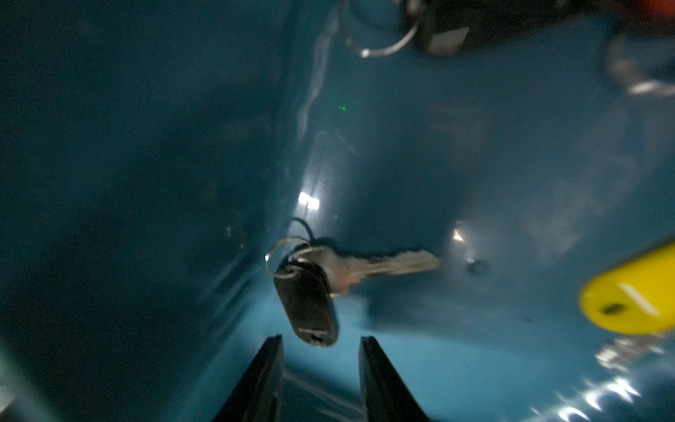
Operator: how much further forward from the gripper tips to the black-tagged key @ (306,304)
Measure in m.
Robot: ~0.008 metres.
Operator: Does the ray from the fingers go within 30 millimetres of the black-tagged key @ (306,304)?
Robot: Yes.
